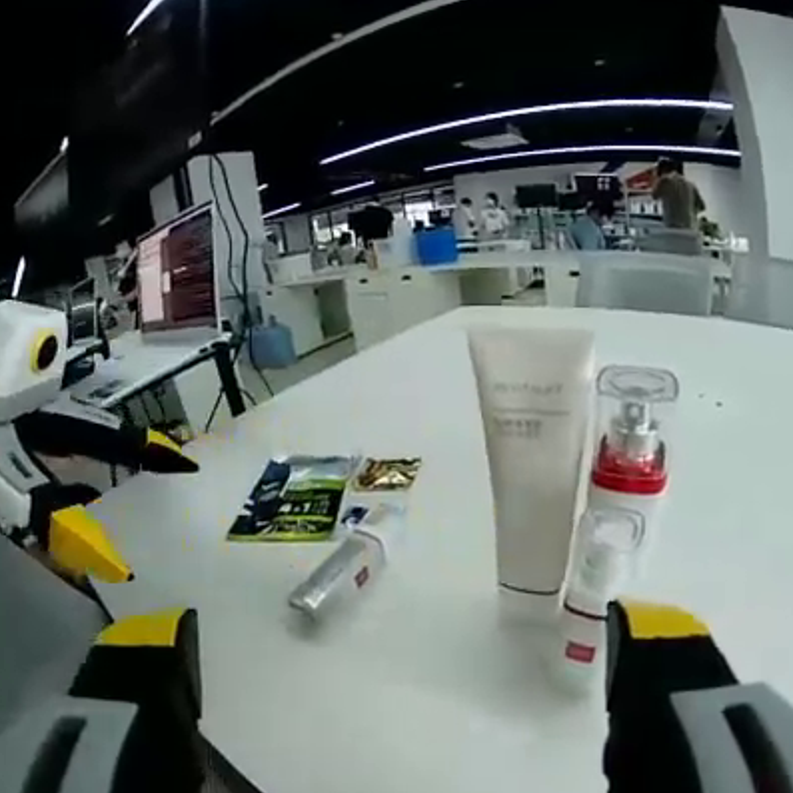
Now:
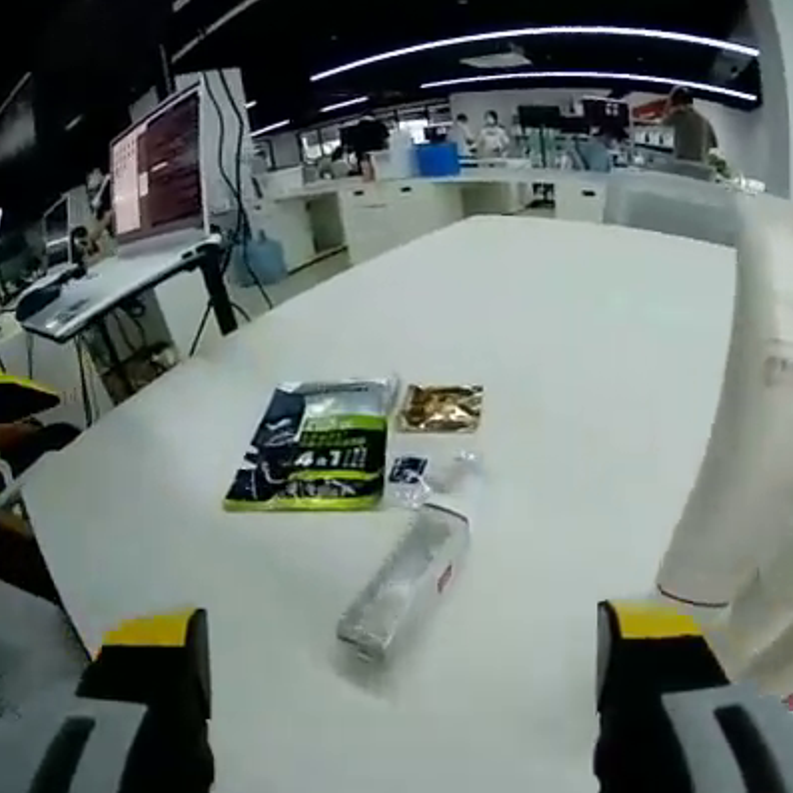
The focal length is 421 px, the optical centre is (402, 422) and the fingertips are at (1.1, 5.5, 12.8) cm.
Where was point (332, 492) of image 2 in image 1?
[301, 529]
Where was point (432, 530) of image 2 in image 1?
[353, 545]
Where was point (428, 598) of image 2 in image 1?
[348, 586]
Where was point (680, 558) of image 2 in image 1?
[502, 559]
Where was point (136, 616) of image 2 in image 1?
[133, 615]
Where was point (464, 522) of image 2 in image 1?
[378, 542]
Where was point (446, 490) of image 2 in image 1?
[372, 523]
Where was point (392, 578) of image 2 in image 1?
[325, 572]
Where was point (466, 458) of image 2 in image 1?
[389, 503]
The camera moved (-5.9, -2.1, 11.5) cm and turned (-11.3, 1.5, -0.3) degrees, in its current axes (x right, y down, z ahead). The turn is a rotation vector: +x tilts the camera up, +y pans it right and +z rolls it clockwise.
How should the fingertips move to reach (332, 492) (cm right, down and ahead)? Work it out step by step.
Same point in image 1: (301, 529)
Lens distortion: too large to triangulate
Depth ≈ 26.9 cm
Right of the camera = (x - centre x) × depth / focal length = (332 - 402) × 26.9 / 421 = -4.5 cm
Down from the camera = (y - centre y) × depth / focal length = (492 - 422) × 26.9 / 421 = 4.5 cm
Offset = (right, down, depth) - fingertips = (-4.5, 4.5, 26.9) - (1.1, 5.5, 12.8) = (-5.6, -1.0, 14.1) cm
Is that point where the fingertips would close? no
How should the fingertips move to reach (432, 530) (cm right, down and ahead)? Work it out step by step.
Same point in image 1: (353, 545)
Lens distortion: small
Without the rotation = (353, 545) rotated by (11.3, -1.5, 0.3) degrees = (343, 459)
Shift in x = 343 - 432 = -89 px
Pixels from centre = 343 - 402 = -59 px
Depth = (focal length × move right - pixels from centre × move ahead) / shift = (421 × (-5.9) - (-59) × 11.5) / (-89) = (-2483.9 - (-678.5)) / (-89) = -1805.4 / (-89) = 20.3 cm
Right of the camera = (x - centre x) × depth / focal length = (432 - 402) × 20.3 / 421 = 1.4 cm
Down from the camera = (y - centre y) × depth / focal length = (530 - 422) × 20.3 / 421 = 5.2 cm
Offset = (right, down, depth) - fingertips = (1.4, 5.2, 20.3) - (1.1, 5.5, 12.8) = (0.3, -0.3, 7.5) cm
Is that point where the fingertips would close? no
